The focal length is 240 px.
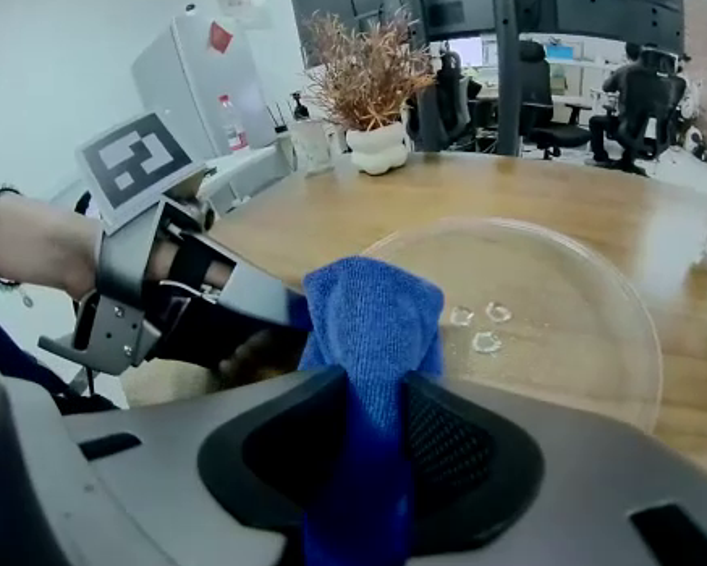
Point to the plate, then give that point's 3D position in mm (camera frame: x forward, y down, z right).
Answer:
(562, 311), at (145, 26, 153)

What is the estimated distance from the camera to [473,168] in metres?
0.352

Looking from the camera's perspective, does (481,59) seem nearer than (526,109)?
No

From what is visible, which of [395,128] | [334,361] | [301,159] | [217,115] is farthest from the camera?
[217,115]

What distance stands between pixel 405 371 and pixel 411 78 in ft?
1.339

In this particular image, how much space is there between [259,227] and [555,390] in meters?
0.404

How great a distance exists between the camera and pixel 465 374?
142 mm

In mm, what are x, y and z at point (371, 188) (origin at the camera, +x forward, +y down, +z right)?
(378, -154, 27)

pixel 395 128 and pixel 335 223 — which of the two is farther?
pixel 395 128

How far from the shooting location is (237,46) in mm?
976

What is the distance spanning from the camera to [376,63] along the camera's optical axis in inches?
10.64

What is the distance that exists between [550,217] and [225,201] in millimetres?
1466

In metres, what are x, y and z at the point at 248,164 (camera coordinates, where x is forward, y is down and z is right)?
(0.731, -0.385, -0.358)

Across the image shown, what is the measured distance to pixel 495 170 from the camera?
0.332 metres

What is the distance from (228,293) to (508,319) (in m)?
0.187

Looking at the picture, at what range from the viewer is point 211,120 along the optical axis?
1.050 meters

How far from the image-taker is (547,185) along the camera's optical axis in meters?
0.268

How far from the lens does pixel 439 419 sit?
76 millimetres

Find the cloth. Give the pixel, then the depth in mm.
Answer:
[372,317], 112 mm
